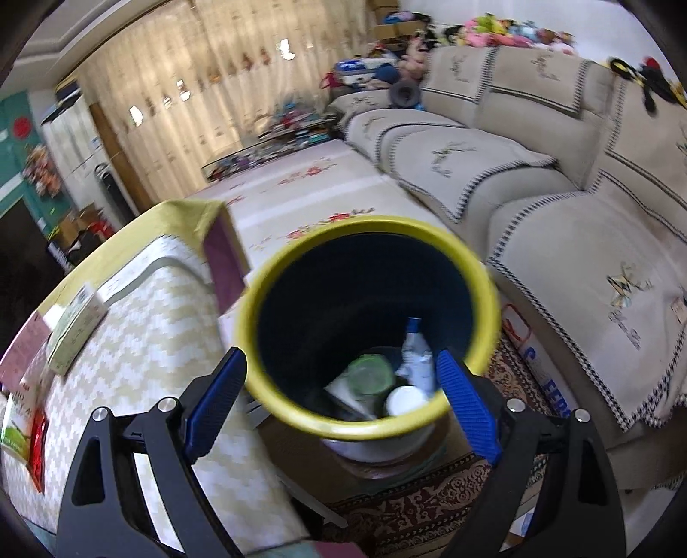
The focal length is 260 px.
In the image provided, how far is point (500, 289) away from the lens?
761 mm

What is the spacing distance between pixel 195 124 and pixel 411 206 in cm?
245.9

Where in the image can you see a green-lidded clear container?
[370,375]

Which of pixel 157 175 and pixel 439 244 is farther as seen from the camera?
pixel 157 175

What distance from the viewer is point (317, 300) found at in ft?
1.101

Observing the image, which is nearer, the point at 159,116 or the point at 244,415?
the point at 244,415

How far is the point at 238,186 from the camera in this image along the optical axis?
194.2 cm

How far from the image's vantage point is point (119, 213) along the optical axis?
178.2 cm

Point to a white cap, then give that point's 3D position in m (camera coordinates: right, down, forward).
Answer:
[405,399], at (0.079, 0.144, 0.293)

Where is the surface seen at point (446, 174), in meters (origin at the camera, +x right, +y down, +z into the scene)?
(0.387, -0.391, 0.857)

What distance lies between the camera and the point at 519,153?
80.1 cm

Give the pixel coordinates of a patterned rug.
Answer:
[421, 506]

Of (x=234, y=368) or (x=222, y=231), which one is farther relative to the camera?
(x=222, y=231)

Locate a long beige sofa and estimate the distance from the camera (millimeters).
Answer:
(558, 222), 512 millimeters

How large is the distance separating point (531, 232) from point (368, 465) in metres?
0.660

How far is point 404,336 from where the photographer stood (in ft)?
1.248

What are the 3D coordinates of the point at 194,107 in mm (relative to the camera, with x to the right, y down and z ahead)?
(-1517, -1806, 1981)

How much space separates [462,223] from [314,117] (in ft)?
6.841

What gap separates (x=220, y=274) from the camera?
0.540 meters

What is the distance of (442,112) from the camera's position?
145.5 cm

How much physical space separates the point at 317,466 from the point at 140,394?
0.743m

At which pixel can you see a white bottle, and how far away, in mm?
(414, 347), 351 mm
